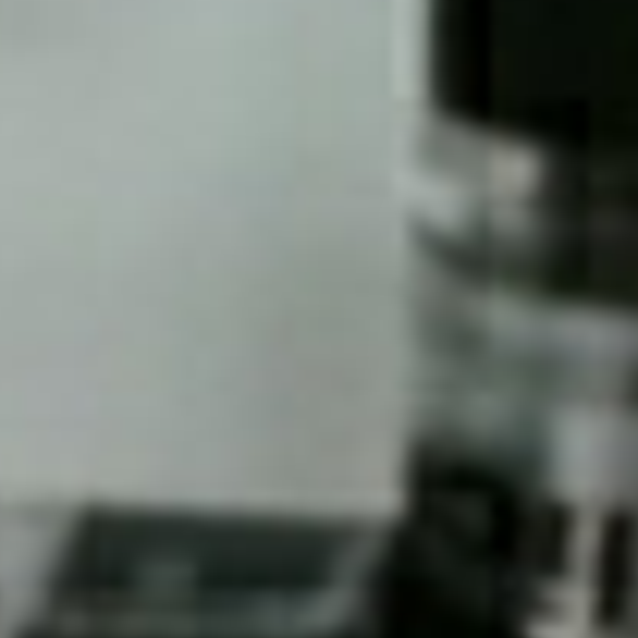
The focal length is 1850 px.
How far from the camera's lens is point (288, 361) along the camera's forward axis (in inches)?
4.85

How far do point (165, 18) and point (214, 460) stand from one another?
31mm

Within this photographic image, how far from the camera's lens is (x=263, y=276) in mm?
121

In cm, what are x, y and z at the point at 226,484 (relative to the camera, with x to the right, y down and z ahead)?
(-0.6, 1.1, 12.8)

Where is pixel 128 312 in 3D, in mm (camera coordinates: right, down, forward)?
(-12, 0, 124)

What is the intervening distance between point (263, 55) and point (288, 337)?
19mm

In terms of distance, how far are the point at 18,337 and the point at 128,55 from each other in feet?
0.071

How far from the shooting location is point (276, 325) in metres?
0.122

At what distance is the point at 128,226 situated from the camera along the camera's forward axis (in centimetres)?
12.2

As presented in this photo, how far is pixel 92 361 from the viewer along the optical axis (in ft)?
0.415

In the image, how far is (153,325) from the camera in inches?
4.90

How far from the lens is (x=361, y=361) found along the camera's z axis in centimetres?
12.2

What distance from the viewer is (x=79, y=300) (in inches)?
4.91

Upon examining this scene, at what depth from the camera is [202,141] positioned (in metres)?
0.118

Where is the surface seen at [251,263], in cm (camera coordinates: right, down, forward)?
(-0.4, -0.4, 12.1)
